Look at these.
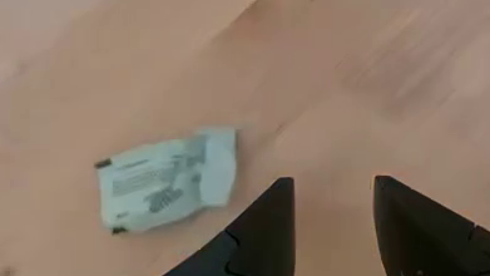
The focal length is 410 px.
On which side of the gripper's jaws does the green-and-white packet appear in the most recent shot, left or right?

left

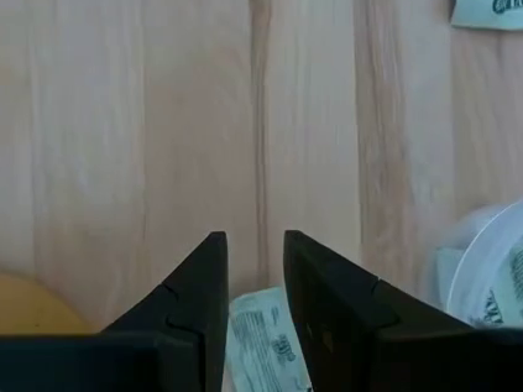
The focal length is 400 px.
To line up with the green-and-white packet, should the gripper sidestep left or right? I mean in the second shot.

right

